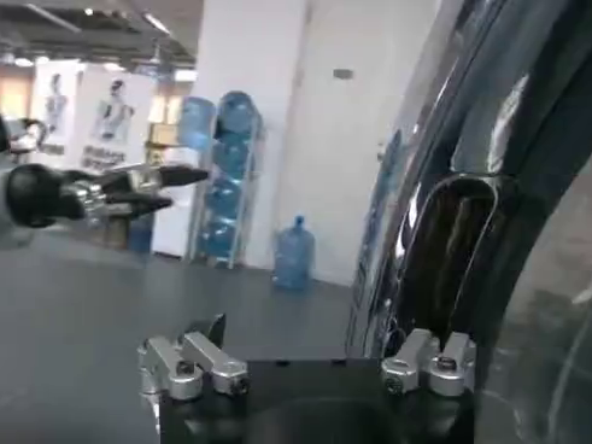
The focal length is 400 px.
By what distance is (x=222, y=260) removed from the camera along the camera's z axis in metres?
2.614

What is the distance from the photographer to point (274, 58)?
2545 millimetres

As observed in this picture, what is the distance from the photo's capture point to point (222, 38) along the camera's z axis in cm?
257.1

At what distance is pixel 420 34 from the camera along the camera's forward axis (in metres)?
2.377

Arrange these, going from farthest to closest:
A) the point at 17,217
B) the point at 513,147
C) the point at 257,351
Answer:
the point at 257,351
the point at 17,217
the point at 513,147

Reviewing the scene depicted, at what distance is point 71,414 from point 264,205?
5.954 ft

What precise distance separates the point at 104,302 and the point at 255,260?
1133 millimetres

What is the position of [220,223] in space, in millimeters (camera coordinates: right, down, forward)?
(-493, 12, 2578)

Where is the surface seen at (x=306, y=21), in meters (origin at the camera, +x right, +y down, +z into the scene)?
(0.066, -1.245, 2.496)

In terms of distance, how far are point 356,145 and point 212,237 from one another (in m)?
1.091

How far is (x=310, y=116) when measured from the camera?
256.0 cm

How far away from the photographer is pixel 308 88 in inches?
100.04

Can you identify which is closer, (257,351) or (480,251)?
(480,251)

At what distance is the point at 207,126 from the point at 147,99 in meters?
0.549

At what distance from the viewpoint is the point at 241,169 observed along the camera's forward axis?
2.521 metres

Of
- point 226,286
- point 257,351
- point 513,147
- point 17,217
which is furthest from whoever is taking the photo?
point 226,286

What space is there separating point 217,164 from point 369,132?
3.213 ft

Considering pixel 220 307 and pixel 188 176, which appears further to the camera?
pixel 220 307

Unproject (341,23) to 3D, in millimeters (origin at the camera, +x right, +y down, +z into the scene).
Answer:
(279, -1210, 2461)

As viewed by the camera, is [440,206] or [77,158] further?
[77,158]

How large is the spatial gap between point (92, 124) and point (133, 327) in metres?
1.815

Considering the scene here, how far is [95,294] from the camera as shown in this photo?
1.790m

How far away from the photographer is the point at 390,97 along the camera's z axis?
246.4 cm
